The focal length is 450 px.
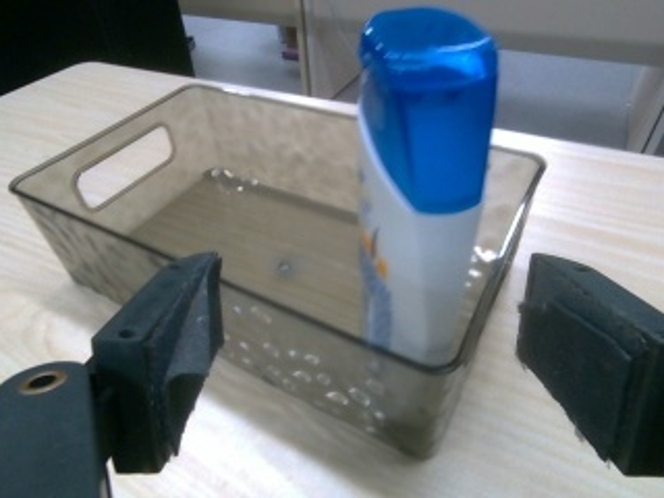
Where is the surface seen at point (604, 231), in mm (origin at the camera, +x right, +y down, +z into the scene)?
(189, -12, 313)

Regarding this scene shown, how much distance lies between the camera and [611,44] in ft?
4.335

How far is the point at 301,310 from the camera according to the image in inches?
10.82

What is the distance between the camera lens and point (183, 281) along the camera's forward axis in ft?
0.275

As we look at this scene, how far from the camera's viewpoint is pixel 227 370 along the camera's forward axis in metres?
0.245

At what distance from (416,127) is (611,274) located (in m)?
0.235

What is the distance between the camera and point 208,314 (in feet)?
0.301

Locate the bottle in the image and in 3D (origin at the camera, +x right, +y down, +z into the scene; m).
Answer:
[420, 187], at (0.023, -0.016, 0.118)

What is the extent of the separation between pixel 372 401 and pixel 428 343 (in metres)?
0.050

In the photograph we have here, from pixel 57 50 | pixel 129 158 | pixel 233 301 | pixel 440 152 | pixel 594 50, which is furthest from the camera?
pixel 594 50

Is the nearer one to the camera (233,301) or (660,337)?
(660,337)

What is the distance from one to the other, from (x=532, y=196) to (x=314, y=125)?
0.524ft

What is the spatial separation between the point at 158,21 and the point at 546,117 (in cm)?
143.8

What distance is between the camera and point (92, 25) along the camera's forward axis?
121.4cm

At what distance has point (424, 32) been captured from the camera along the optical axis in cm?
11.9

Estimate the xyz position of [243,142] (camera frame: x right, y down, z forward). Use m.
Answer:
(-0.071, -0.085, 0.360)

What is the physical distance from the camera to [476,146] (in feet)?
0.375

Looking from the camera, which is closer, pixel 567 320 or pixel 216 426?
pixel 567 320
